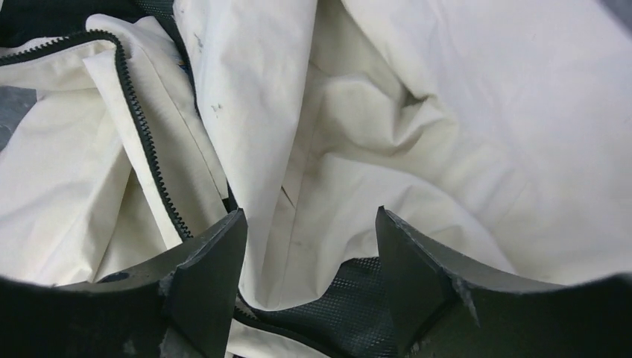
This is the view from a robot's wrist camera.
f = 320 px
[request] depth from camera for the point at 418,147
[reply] 22.0 cm
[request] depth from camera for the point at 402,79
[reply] 21.1 cm
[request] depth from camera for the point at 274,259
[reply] 22.2 cm
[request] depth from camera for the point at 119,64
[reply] 20.5 cm
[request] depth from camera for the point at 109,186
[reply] 23.4 cm
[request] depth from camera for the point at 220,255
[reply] 10.7 cm
